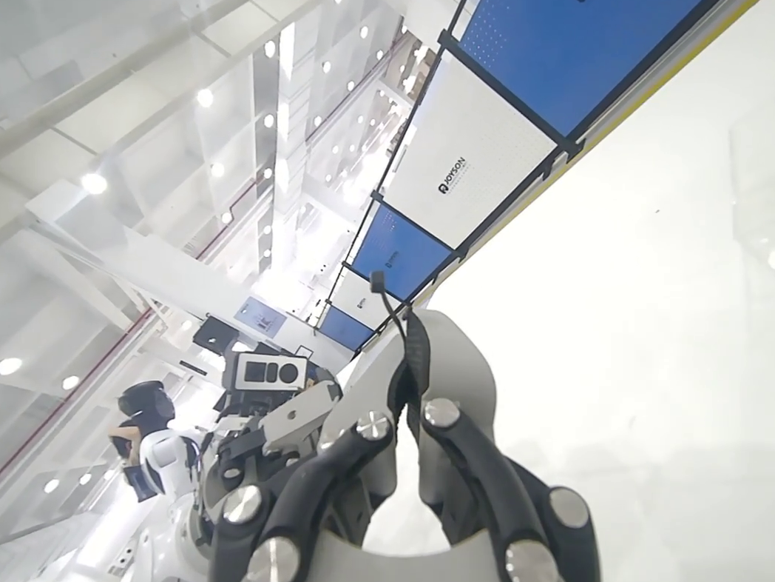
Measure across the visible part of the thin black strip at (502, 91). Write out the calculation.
Actual size ≈ 107.4 cm
Edge pixels: (440, 36), (570, 150)
Apparent size = √((570 − 440)² + (150 − 36)²) = 173 px
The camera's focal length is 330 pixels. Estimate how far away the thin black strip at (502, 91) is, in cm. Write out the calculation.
Distance from the camera = focal length × actual size / apparent size = 330 × 107.4 / 173 = 204.9 cm
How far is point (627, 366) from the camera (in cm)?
20.7
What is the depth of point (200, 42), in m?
5.49
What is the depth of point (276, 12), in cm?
590.6
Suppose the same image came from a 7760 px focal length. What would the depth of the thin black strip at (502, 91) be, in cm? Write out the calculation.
Distance from the camera = focal length × actual size / apparent size = 7760 × 107.4 / 173 = 4817.5 cm
